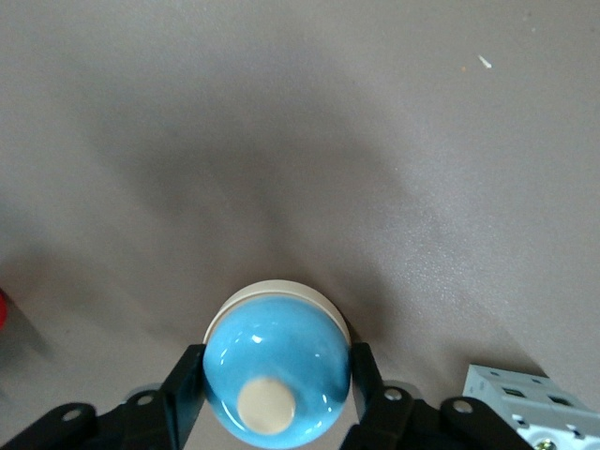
<question>Compute the depth of the blue bell seen at 276,374 in camera coordinates. No need to be exact.</question>
<answer>around 12 cm</answer>
<question>Say whether the spot at 183,277 is located less than 8 cm from the camera that shot this. Write 1 for yes and 0 for no.</question>
<answer>0</answer>
<question>I wonder if the spot at 40,406 is further away from the camera than the spot at 308,382. Write 1 for yes and 0 for no.</question>
<answer>1</answer>
<question>So how far away from us is the spot at 11,246 in this picture? No need to be exact.</question>
<answer>around 17 cm</answer>
<question>What's the as-the-crow-flies distance from the spot at 201,191 to the blue bell seen at 276,374? No need to be exact.</question>
<answer>around 8 cm</answer>
<question>Tell me the distance between the spot at 75,165 and the spot at 11,246. No need to be exact.</question>
<answer>around 5 cm</answer>
